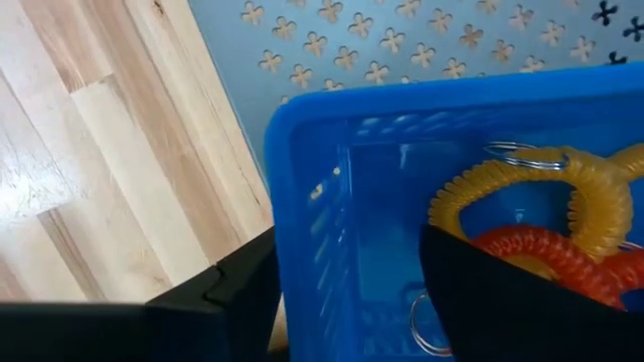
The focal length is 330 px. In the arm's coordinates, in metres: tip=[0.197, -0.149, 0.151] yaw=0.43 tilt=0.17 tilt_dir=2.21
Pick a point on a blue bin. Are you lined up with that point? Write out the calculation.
Blue bin: at (369, 146)
Spot straight below the gripper: (352, 225)
Error right in the picture ≈ 0.005 m
Error up in the picture ≈ 0.031 m
Picture right, in the arm's axes = (cos(yaw), sin(yaw)) = (cos(0.43), sin(0.43)) = (0.909, 0.417)
Picture up, in the arm's axes = (-sin(yaw), cos(yaw)) = (-0.417, 0.909)
Move = error right × picture right + error up × picture up = 0.005 × (0.909, 0.417) + 0.031 × (-0.417, 0.909) = (-0.008, 0.030) m
Target = tip + move = (0.197, -0.149) + (-0.008, 0.030) = (0.189, -0.119) m
Length of the move = √((-0.008)² + 0.030²) = 0.031 m
Lined up (within 0.02 m)? 0.031 ≥ 0.02, so no
